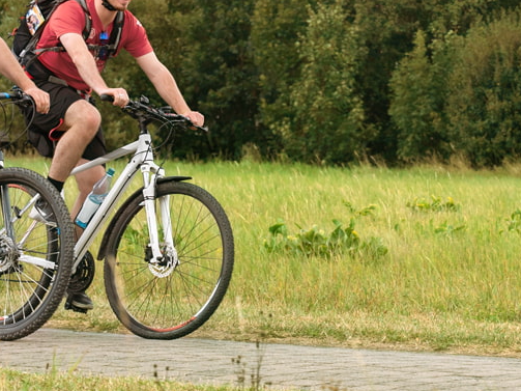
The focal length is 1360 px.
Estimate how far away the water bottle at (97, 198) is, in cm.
733.6
